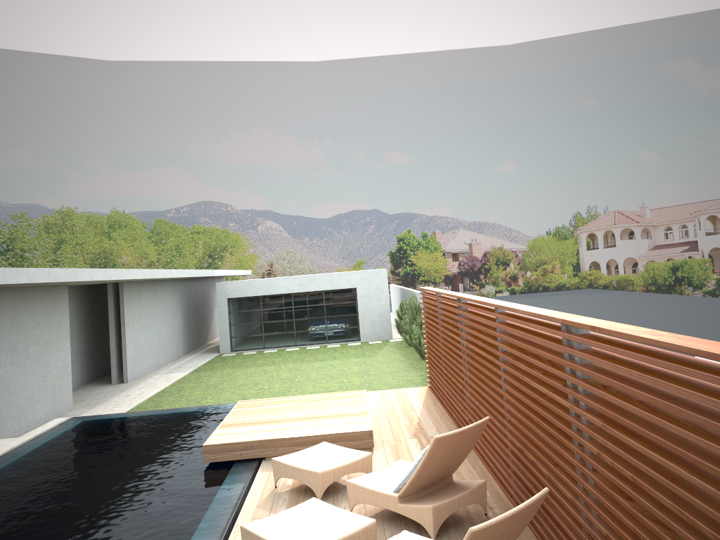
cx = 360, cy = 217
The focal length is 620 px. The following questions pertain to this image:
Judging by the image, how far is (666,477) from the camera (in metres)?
2.68

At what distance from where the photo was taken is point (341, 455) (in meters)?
6.30

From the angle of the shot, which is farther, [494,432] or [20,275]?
[20,275]

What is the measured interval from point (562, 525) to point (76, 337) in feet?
57.4

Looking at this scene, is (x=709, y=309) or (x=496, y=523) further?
(x=709, y=309)

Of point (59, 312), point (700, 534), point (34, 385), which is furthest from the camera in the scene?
point (59, 312)

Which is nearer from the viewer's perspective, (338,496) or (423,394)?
(338,496)

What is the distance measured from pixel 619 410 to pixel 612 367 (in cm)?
27

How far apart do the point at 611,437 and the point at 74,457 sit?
23.9ft

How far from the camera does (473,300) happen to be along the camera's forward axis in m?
6.37

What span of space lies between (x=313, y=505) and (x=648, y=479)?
9.60ft

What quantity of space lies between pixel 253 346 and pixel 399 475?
19700 mm

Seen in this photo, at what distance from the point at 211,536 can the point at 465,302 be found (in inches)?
142

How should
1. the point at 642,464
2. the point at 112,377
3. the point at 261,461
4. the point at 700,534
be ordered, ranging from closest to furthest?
the point at 700,534 → the point at 642,464 → the point at 261,461 → the point at 112,377

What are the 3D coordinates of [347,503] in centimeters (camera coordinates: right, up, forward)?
(-11, -264, 574)

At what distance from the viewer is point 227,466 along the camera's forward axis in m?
7.20

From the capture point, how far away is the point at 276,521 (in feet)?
15.6

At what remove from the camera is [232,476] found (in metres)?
6.82

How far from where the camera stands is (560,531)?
13.7ft

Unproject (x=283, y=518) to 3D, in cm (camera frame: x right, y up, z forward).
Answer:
(-59, -232, 479)

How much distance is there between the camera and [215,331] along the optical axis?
101ft

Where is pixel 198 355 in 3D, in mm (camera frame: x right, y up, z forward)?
(-6302, -5373, 24267)

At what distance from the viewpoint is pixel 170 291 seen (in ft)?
77.1
